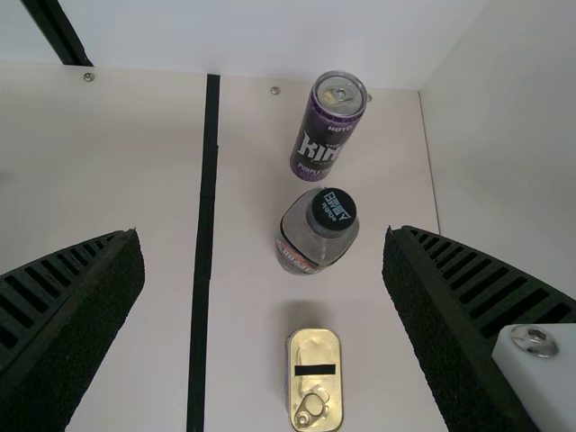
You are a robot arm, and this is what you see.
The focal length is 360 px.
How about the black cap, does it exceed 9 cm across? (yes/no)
No
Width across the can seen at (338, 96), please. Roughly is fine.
About 5 cm
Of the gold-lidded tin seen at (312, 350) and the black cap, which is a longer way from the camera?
The gold-lidded tin
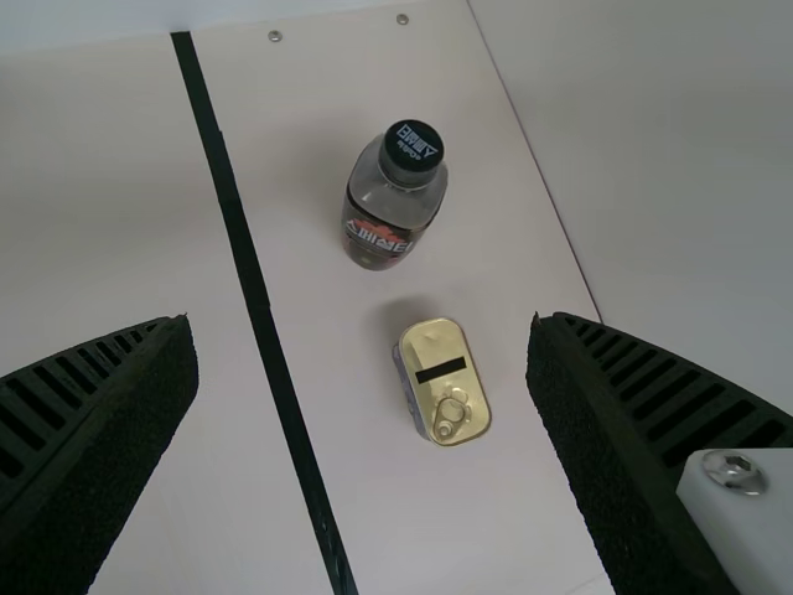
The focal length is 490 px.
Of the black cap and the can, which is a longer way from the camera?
The can
